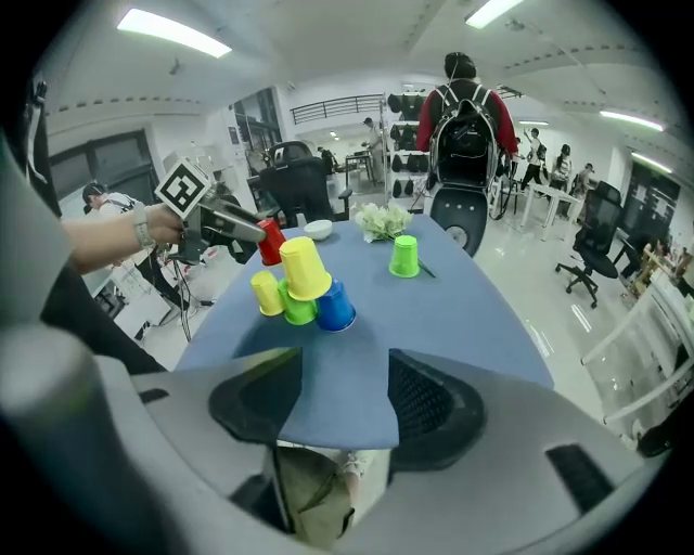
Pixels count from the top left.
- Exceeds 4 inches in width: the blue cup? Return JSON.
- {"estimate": false}
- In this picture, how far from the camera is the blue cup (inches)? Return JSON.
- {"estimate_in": 10.4}
